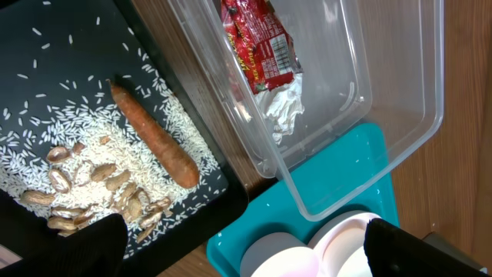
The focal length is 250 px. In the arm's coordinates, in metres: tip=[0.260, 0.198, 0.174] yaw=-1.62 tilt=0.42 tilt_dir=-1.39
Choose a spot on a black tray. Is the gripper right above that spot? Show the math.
Black tray: pixel (26, 235)
Spot straight below the gripper: (173, 113)
Offset right in the picture ~ -0.142 m
Offset up in the picture ~ -0.099 m
Picture right, in the arm's axes = (cos(yaw), sin(yaw)) = (cos(-1.62), sin(-1.62)) = (-0.049, -0.999)
Picture up, in the arm's axes = (-sin(yaw), cos(yaw)) = (0.999, -0.049)
Move = offset right * picture right + offset up * picture up = -0.142 * (-0.049, -0.999) + (-0.099) * (0.999, -0.049) = (-0.092, 0.147) m
New position = tip + move = (0.260, 0.198) + (-0.092, 0.147) = (0.168, 0.345) m
Distance to move = sqrt((-0.092)**2 + 0.147**2) = 0.173 m
Lined up (within 0.02 m)? 0.173 >= 0.02, so no
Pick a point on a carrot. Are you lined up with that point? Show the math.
Carrot: pixel (174, 160)
Spot straight below the gripper: (173, 113)
Offset right in the picture ~ -0.006 m
Offset up in the picture ~ -0.040 m
Picture right, in the arm's axes = (cos(yaw), sin(yaw)) = (cos(-1.62), sin(-1.62)) = (-0.049, -0.999)
Picture up, in the arm's axes = (-sin(yaw), cos(yaw)) = (0.999, -0.049)
Move = offset right * picture right + offset up * picture up = -0.006 * (-0.049, -0.999) + (-0.040) * (0.999, -0.049) = (-0.040, 0.008) m
New position = tip + move = (0.260, 0.198) + (-0.040, 0.008) = (0.220, 0.206) m
Distance to move = sqrt((-0.040)**2 + 0.008**2) = 0.041 m
Lined up (within 0.02 m)? 0.041 >= 0.02, so no
